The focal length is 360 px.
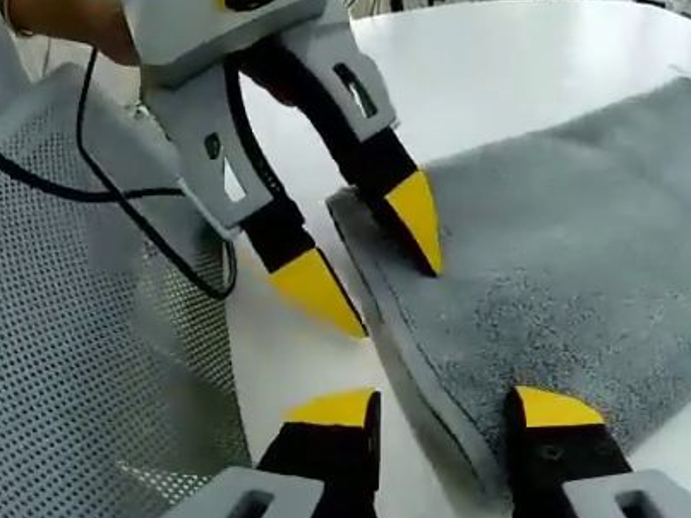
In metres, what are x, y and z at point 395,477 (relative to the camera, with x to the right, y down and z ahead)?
(0.014, 0.083, 0.119)

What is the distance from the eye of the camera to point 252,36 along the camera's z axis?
0.114 m

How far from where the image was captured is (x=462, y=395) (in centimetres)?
12.3

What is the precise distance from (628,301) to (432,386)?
9.3 centimetres

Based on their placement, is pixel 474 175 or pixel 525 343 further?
pixel 474 175

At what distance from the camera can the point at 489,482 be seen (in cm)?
10.0

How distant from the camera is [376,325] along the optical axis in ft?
0.540

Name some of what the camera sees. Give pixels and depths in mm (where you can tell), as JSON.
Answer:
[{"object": "towel", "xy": [606, 242], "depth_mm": 143}, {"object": "black cord", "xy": [194, 266]}]

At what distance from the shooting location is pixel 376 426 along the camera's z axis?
10.0 centimetres

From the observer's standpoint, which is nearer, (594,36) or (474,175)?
(474,175)

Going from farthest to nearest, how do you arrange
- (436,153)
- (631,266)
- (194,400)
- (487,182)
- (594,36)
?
(594,36) → (436,153) → (487,182) → (194,400) → (631,266)

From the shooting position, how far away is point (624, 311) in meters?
0.119

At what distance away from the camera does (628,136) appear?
0.594ft

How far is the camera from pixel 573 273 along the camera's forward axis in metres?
0.138

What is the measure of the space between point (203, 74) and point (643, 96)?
1.001ft

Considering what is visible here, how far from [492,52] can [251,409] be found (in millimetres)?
434

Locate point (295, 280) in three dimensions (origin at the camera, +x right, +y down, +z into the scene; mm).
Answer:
(-20, 9, 144)

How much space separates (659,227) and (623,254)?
3.5 centimetres
